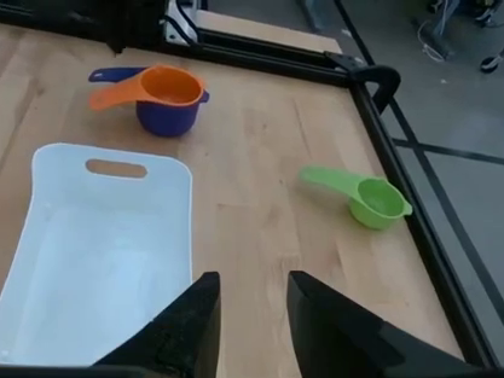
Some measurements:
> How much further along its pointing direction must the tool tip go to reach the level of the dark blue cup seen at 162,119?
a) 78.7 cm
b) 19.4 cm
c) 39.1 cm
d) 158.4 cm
c
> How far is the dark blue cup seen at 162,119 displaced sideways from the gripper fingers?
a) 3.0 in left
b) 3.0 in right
a
